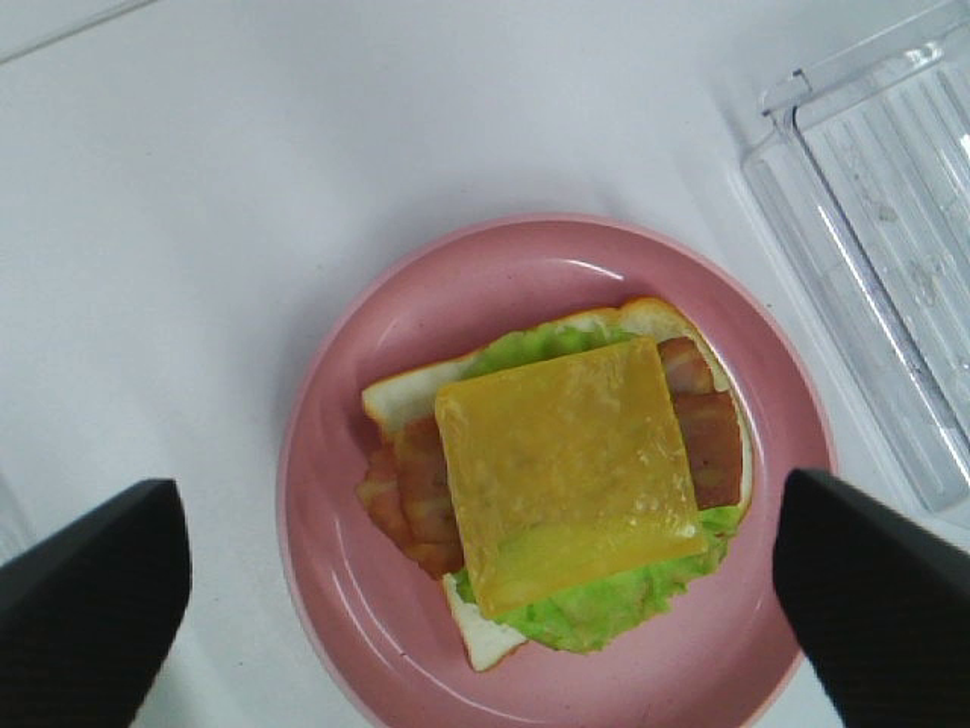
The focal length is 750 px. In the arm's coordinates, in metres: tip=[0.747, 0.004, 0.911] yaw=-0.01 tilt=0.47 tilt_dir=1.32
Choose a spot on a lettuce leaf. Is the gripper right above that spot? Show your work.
Lettuce leaf: pixel (578, 621)
Where the gripper would land: (423, 457)
Gap right in the image ≈ 0.058 m
Gap up in the image ≈ -0.057 m
Image right, in the arm's axes = (cos(yaw), sin(yaw)) = (cos(-0.01), sin(-0.01)) = (1.000, -0.010)
Image up, in the arm's axes = (-sin(yaw), cos(yaw)) = (0.010, 1.000)
Move = gap right × image right + gap up × image up = 0.058 × (1.000, -0.010) + (-0.057) × (0.010, 1.000) = (0.057, -0.058) m
Target = tip + move = (0.747, 0.004) + (0.057, -0.058) = (0.804, -0.054) m
Distance to move = √(0.057² + (-0.058)²) = 0.081 m
Lined up (within 0.02 m)? 0.081 ≥ 0.02, so no
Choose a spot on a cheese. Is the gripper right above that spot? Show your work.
Cheese: pixel (570, 486)
Where the gripper would land: (423, 457)
Gap right in the image ≈ 0.053 m
Gap up in the image ≈ -0.009 m
Image right, in the arm's axes = (cos(yaw), sin(yaw)) = (cos(-0.01), sin(-0.01)) = (1.000, -0.010)
Image up, in the arm's axes = (-sin(yaw), cos(yaw)) = (0.010, 1.000)
Move = gap right × image right + gap up × image up = 0.053 × (1.000, -0.010) + (-0.009) × (0.010, 1.000) = (0.053, -0.010) m
Target = tip + move = (0.747, 0.004) + (0.053, -0.010) = (0.800, -0.006) m
Distance to move = √(0.053² + (-0.010)²) = 0.054 m
Lined up (within 0.02 m)? 0.054 ≥ 0.02, so no
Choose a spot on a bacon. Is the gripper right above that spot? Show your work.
Bacon: pixel (705, 416)
Where the gripper would land: (423, 457)
Gap right in the image ≈ 0.104 m
Gap up in the image ≈ 0.016 m
Image right, in the arm's axes = (cos(yaw), sin(yaw)) = (cos(-0.01), sin(-0.01)) = (1.000, -0.010)
Image up, in the arm's axes = (-sin(yaw), cos(yaw)) = (0.010, 1.000)
Move = gap right × image right + gap up × image up = 0.104 × (1.000, -0.010) + 0.016 × (0.010, 1.000) = (0.104, 0.015) m
Target = tip + move = (0.747, 0.004) + (0.104, 0.015) = (0.851, 0.019) m
Distance to move = √(0.104² + 0.015²) = 0.105 m
Lined up (within 0.02 m)? 0.105 ≥ 0.02, so no
